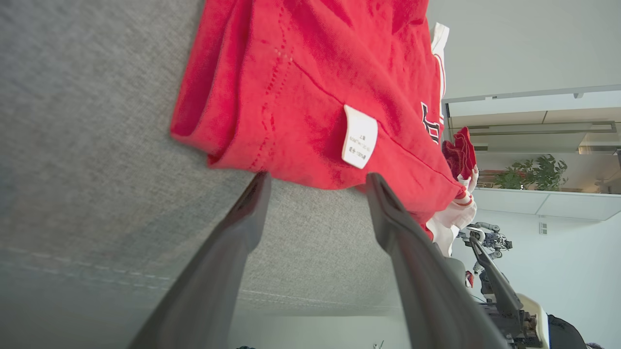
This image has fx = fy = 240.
How much distance separates the camera from the spot at (x=77, y=242)? Measure in cm. Write numbers in words. -> Eight centimetres.
How much distance separates the camera from the spot at (x=563, y=142)? Measure in cm. Write numbers in words. -> Two hundred ninety-four centimetres.
How much distance separates the camera from the spot at (x=523, y=249)? Measure in cm. Write numbers in words. -> Two hundred sixty-one centimetres.
How much distance separates the camera from the spot at (x=522, y=68)? Measure in cm. Write numbers in words. -> Sixty-six centimetres.
How much distance separates the camera from the spot at (x=353, y=191)? Measure in cm. Write numbers in words. -> Eighteen centimetres.
How much distance separates the camera from the spot at (x=84, y=211)? Measure in cm. Write numbers in words. -> Eight centimetres.
What distance is the spot at (x=317, y=230) from the camera at? Measure in cm. Write numbers in words. -> Sixteen centimetres.
